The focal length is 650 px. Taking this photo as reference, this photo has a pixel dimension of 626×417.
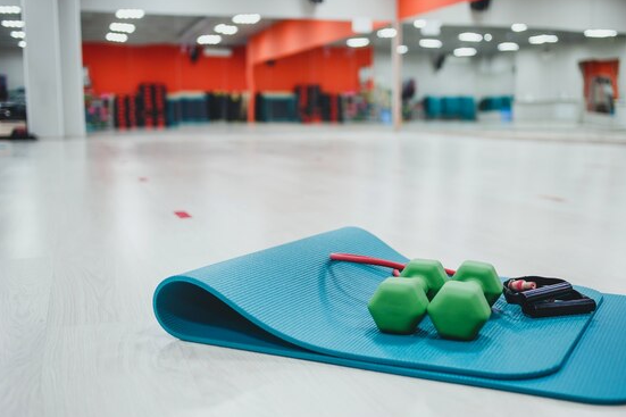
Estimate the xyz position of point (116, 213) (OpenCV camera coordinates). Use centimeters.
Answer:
(-103, 2, 341)

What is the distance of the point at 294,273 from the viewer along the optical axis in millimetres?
1737

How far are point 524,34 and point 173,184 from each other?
9.13 metres

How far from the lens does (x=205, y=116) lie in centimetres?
1588

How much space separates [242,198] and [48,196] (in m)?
1.24

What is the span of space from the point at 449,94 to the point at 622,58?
5089 mm

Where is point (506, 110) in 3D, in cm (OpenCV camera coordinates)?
(394, -199, 1311)

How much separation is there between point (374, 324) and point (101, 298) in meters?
0.83

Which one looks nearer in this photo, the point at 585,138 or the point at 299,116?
the point at 585,138

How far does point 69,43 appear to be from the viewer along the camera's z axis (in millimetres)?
11533

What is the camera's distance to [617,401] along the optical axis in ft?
3.69

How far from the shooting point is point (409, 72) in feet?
47.0

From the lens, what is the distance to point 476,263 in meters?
1.71

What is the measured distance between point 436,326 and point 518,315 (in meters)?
0.28

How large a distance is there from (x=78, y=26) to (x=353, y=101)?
6.84 meters

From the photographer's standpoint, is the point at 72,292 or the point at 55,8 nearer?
the point at 72,292

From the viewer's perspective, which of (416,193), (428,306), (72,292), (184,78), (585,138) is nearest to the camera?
(428,306)

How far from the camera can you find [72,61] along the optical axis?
11.6 meters

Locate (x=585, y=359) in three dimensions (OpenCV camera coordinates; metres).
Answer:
(0.56, 0.31, 1.31)

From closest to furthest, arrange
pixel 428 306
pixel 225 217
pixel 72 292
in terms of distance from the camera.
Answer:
pixel 428 306, pixel 72 292, pixel 225 217

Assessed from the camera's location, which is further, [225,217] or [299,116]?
[299,116]

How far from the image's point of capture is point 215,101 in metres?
15.9

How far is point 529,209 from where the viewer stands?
3.38m
